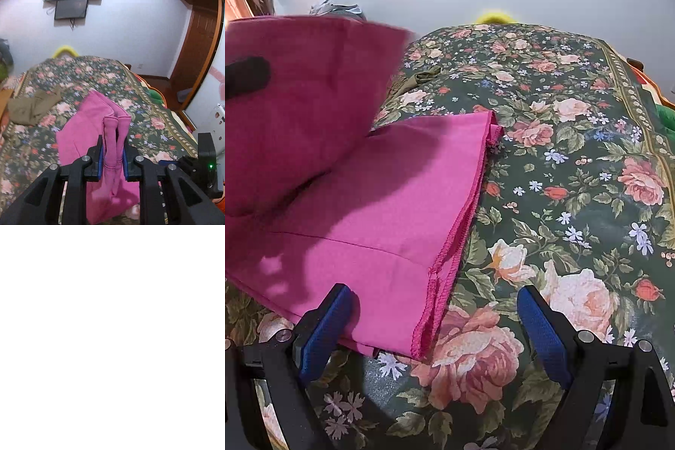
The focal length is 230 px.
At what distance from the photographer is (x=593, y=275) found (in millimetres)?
132

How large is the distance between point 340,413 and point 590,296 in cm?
15.4

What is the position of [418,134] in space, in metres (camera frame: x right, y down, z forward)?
(-0.029, -0.083, 0.203)

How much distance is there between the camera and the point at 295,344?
6.0 cm

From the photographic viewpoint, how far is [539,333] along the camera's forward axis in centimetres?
8.6

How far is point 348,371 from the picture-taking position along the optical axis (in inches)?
3.41

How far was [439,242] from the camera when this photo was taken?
5.15 inches

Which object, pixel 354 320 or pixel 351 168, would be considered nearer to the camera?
pixel 354 320

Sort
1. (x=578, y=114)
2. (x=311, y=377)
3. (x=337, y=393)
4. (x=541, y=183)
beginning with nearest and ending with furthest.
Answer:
(x=311, y=377) < (x=337, y=393) < (x=541, y=183) < (x=578, y=114)

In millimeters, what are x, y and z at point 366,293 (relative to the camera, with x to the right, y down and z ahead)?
(-42, 35, 109)

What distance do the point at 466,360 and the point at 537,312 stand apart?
4.2 cm

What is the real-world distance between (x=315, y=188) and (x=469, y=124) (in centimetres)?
15.2

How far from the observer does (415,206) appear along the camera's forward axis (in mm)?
148

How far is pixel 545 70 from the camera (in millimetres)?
386

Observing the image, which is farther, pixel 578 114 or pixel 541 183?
pixel 578 114

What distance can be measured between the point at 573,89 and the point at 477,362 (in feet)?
1.42

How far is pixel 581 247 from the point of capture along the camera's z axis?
15.0 cm

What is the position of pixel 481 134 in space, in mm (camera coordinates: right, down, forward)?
(30, -83, 204)

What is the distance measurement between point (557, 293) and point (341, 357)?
12.8cm

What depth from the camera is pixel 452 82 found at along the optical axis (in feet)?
1.12

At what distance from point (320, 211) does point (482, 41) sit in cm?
70.4

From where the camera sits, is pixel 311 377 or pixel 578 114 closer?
pixel 311 377

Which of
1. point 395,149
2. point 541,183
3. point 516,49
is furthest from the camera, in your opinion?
point 516,49
